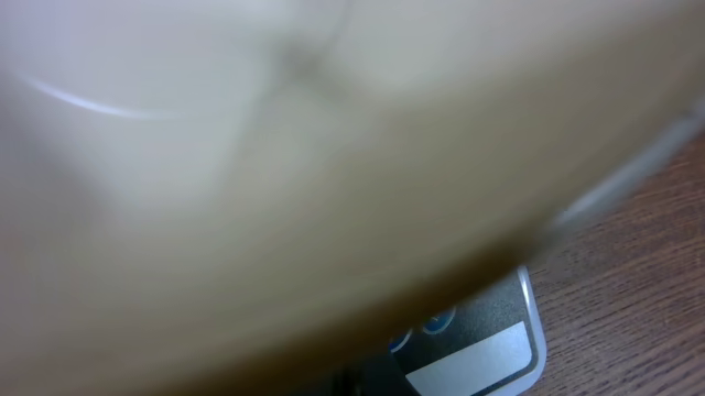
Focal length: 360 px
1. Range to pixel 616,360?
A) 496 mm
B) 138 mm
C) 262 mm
B
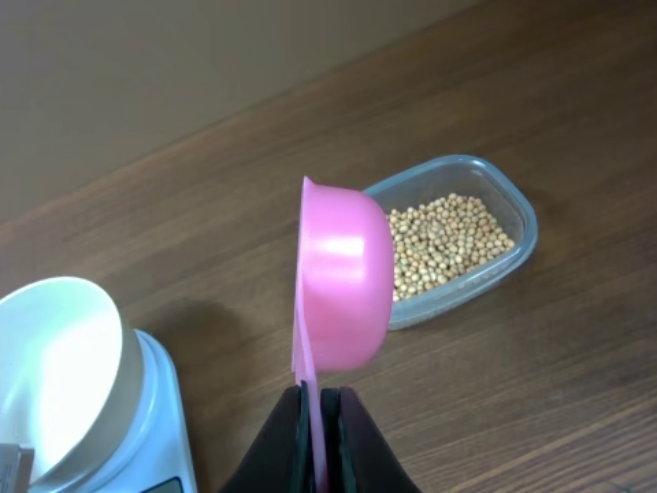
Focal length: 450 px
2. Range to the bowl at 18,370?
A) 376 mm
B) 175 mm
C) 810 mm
A
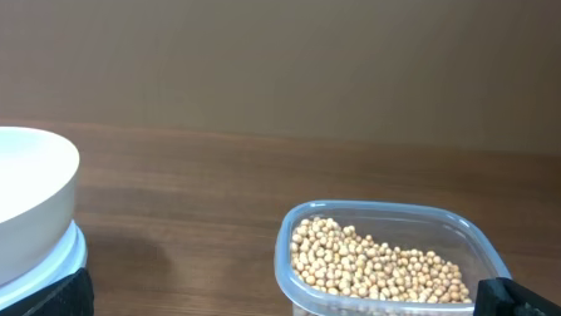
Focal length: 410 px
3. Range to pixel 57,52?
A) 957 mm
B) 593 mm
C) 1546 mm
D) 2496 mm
B
